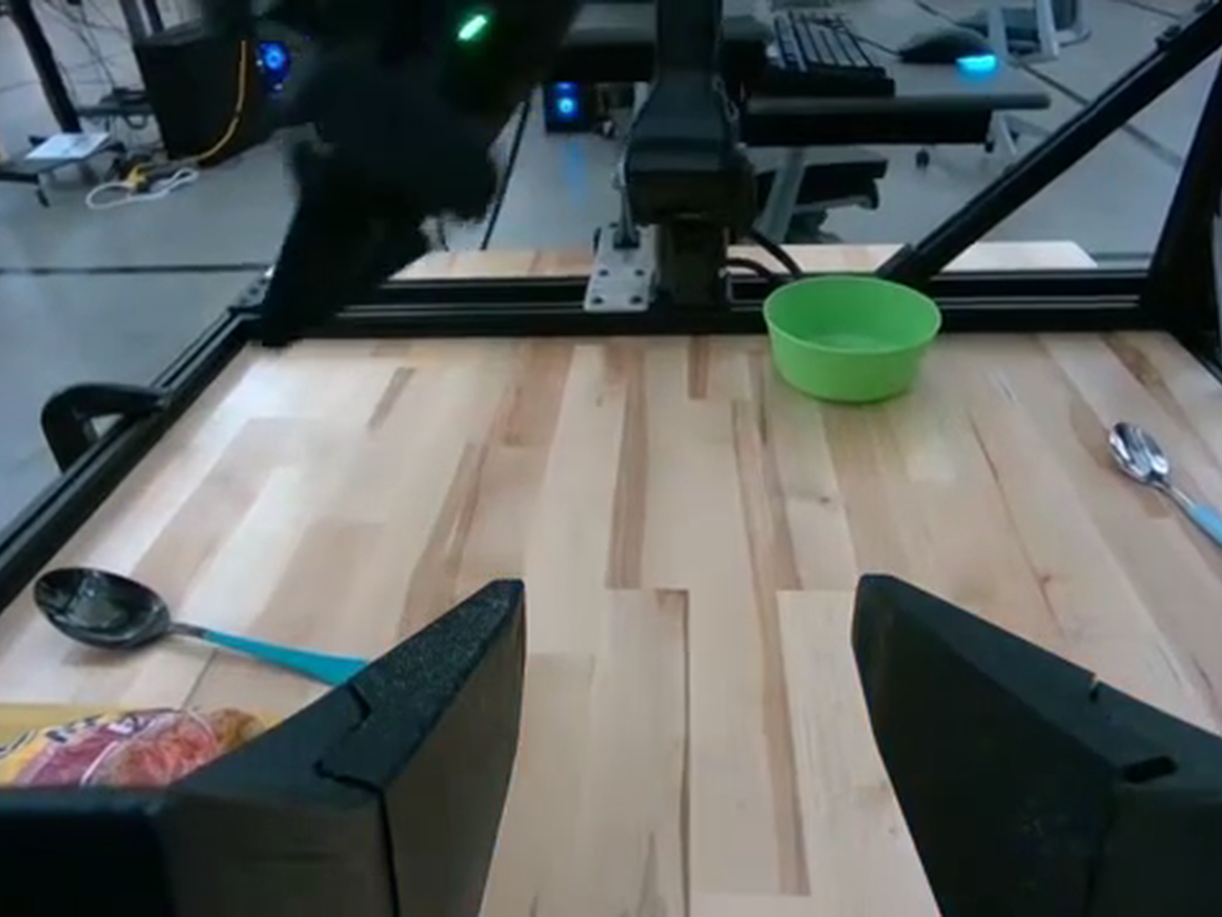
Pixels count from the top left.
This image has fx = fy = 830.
Need depth of the green bowl @ (854, 327) from the camera. Measure in metres.
around 0.613 m
Does a 0.09 m opening suffice to grasp the green bowl @ (854, 327) across its width? (yes/no)
no
How far is the dark shiny spoon @ (108, 612) from me, looking through this camera in metres?
around 0.403 m
